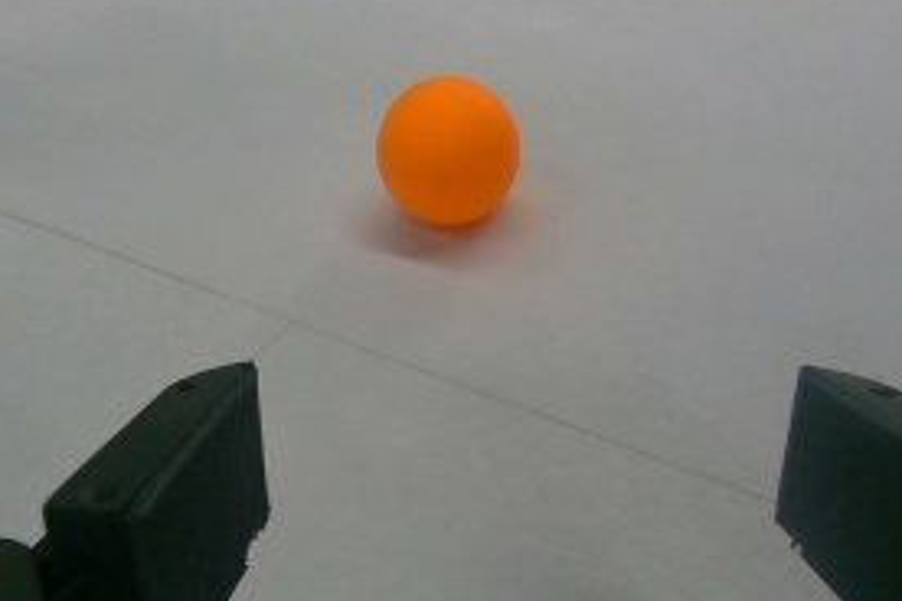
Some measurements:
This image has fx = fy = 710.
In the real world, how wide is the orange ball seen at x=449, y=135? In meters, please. 0.038
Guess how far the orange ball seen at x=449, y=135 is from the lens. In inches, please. 7.2
